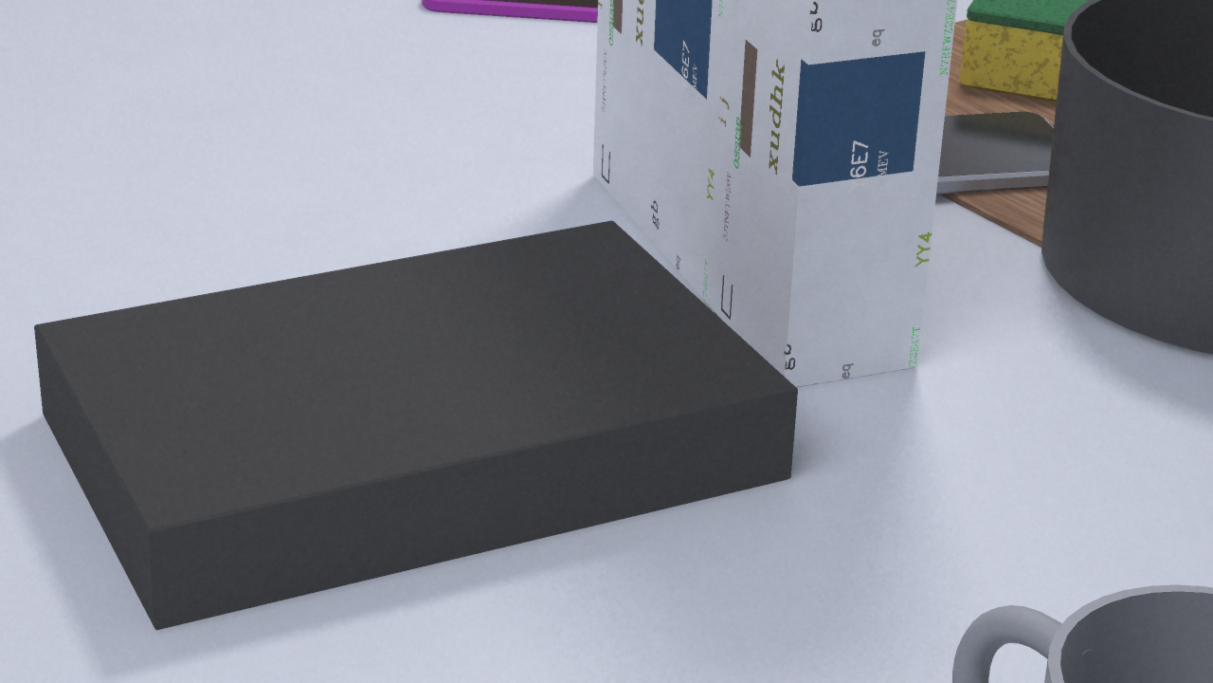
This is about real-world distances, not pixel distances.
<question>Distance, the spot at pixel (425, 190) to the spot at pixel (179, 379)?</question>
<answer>It's about 25cm.</answer>
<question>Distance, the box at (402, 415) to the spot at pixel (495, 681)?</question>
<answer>It's about 11cm.</answer>
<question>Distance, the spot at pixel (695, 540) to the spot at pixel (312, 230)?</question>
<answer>It's about 27cm.</answer>
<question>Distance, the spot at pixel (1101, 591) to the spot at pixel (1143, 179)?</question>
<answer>It's about 20cm.</answer>
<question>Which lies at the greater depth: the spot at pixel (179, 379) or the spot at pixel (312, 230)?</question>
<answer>The spot at pixel (312, 230) sits farther back.</answer>
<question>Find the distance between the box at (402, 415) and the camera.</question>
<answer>Looks like 76cm.</answer>
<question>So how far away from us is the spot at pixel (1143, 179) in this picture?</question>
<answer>It's 87cm away.</answer>
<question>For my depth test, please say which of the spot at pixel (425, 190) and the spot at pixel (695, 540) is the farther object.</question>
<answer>The spot at pixel (425, 190) is more distant.</answer>
